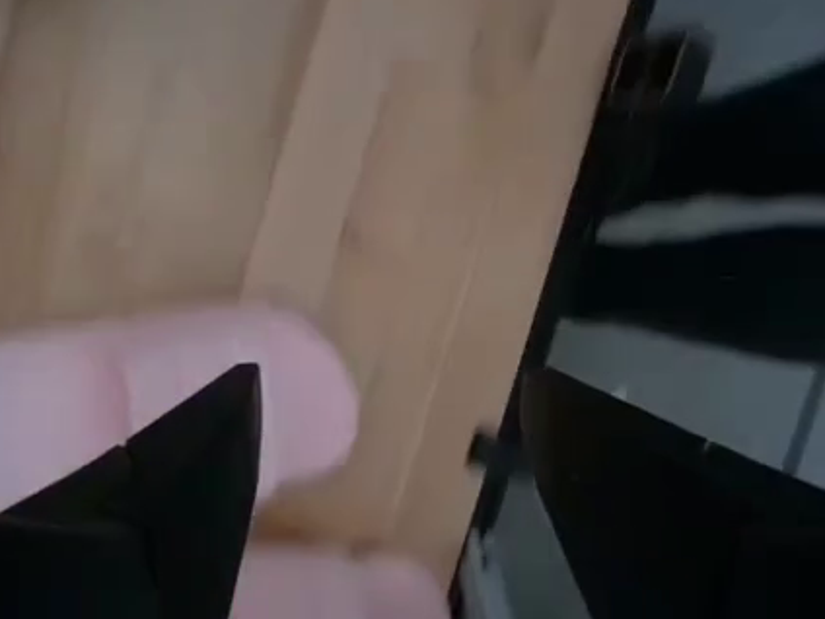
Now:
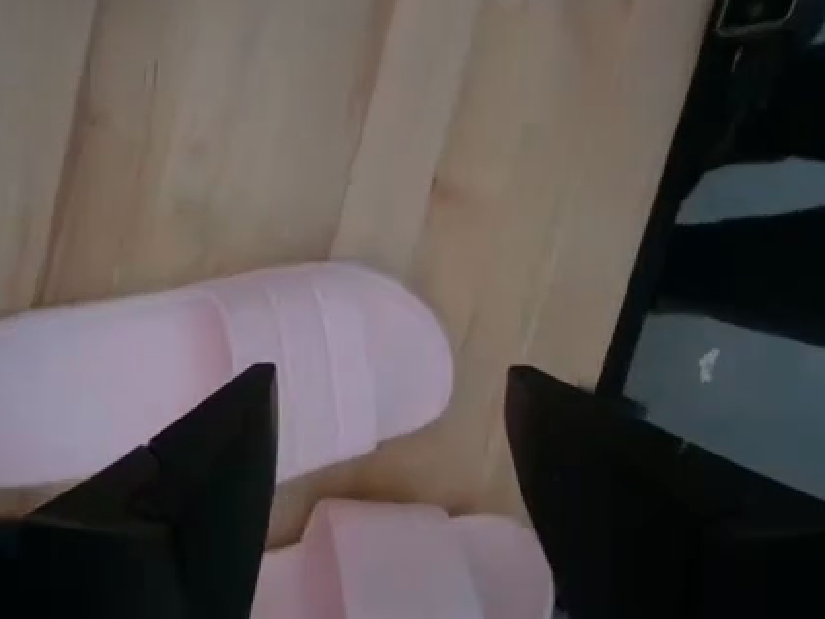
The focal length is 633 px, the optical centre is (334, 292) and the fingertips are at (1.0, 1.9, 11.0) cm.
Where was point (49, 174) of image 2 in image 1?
out of view
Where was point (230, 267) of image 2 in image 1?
[135, 305]
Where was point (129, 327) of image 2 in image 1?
[24, 365]
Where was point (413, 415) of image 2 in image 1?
[316, 455]
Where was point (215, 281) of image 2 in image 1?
[118, 318]
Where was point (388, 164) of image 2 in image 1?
[299, 208]
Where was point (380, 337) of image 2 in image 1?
[285, 378]
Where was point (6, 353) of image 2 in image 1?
out of view
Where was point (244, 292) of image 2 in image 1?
[148, 331]
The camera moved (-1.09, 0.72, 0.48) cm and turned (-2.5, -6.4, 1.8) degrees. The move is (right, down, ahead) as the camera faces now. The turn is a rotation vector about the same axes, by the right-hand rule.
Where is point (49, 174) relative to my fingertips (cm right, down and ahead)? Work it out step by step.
In image 1: out of view, so can't triangulate
Depth by eye: about 29.4 cm
Right of the camera: about -13.4 cm
Down from the camera: about -5.5 cm
Offset = (right, down, depth) - fingertips = (-13.4, -5.5, 29.4) - (1.0, 1.9, 11.0) = (-14.4, -7.4, 18.4) cm
If I closed now, would that point be between the fingertips? no
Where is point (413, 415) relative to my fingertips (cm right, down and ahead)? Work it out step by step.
In image 1: (316, 455)
Lens distortion: small
Without the rotation = (316, 455) rotated by (2.5, 6.4, -1.8) degrees = (391, 426)
Parallax in x = 391 - 413 = -22 px
Pixels from centre = 391 - 334 = 57 px
Depth = (focal length * move right - pixels from centre * move ahead) / parallax = (633 * (-1.09) - 57 * 0.48) / (-22) = (-689.97 - 27.36) / (-22) = -717.33 / (-22) = 32.6 cm
Right of the camera = (x - centre x) * depth / focal length = (413 - 334) * 32.6 / 633 = 4.1 cm
Down from the camera = (y - centre y) * depth / focal length = (415 - 292) * 32.6 / 633 = 6.3 cm
Offset = (right, down, depth) - fingertips = (4.1, 6.3, 32.6) - (1.0, 1.9, 11.0) = (3.1, 4.4, 21.6) cm
If I closed now, would that point be between the fingertips? no
